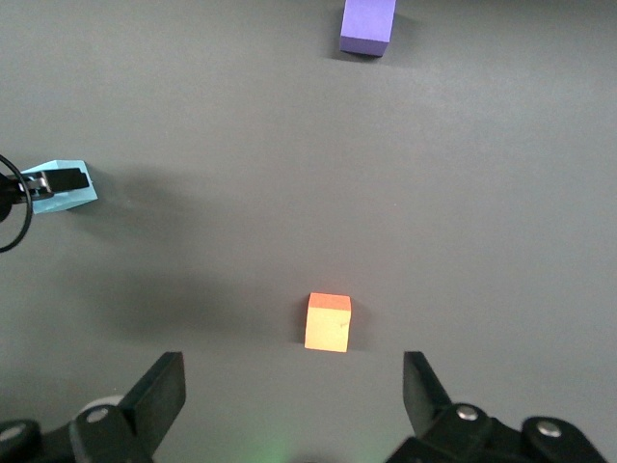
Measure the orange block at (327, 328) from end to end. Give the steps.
Physical span ≈ 8.0 cm
Endpoints: (325, 349), (331, 294)
Span in pixels = √((331 - 325)² + (349 - 294)²) = 55 px
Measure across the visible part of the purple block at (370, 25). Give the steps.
Physical span ≈ 6.1 cm
Endpoints: (342, 21), (391, 28)
Span in pixels = √((391 - 342)² + (28 - 21)²) = 49 px
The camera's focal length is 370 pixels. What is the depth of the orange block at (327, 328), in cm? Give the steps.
Depth = focal length · physical span / span in pixels = 370 · 8.0 / 55 = 53.8 cm
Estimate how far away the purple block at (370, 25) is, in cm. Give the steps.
Depth = focal length · physical span / span in pixels = 370 · 6.1 / 49 = 46.1 cm
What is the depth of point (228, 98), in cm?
54.0
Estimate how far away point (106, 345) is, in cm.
61.6
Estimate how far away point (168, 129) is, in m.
0.552
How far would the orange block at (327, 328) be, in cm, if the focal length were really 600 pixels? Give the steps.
Depth = focal length · physical span / span in pixels = 600 · 8.0 / 55 = 87.3 cm
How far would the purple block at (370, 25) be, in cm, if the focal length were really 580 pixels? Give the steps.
Depth = focal length · physical span / span in pixels = 580 · 6.1 / 49 = 72.2 cm
